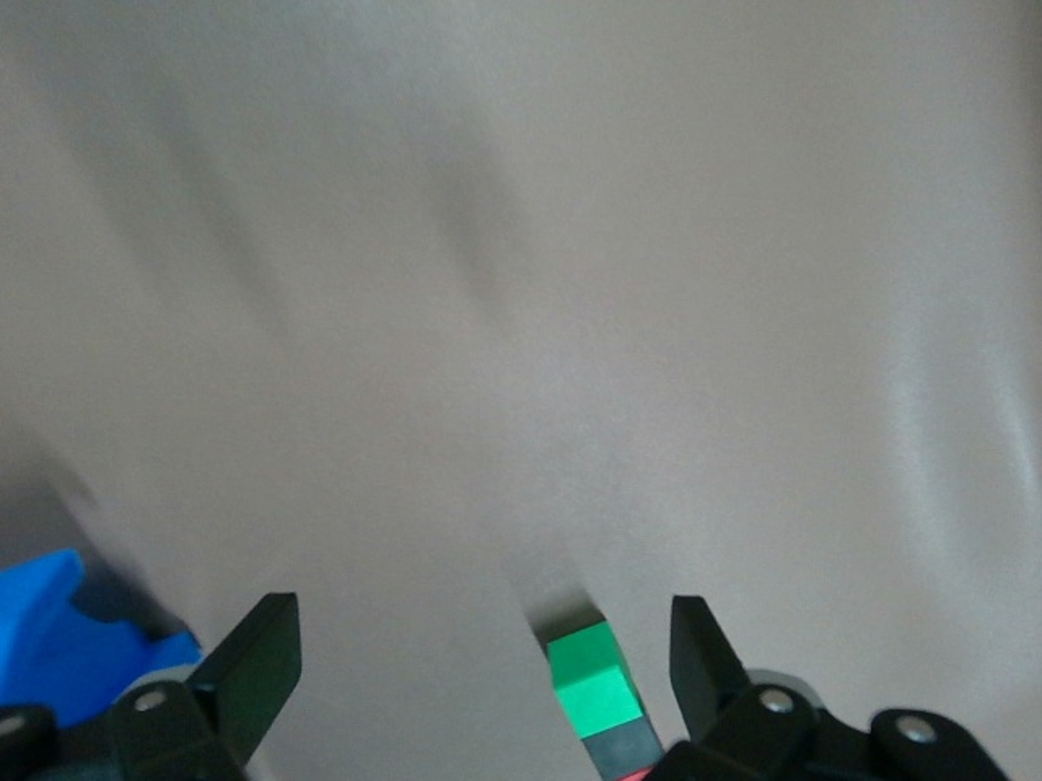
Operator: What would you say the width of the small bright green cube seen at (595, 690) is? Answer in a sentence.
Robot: The width of the small bright green cube seen at (595, 690) is 3.5 cm.
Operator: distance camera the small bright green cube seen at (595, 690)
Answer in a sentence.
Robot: In camera coordinates, the small bright green cube seen at (595, 690) has a depth of 29.9 cm.
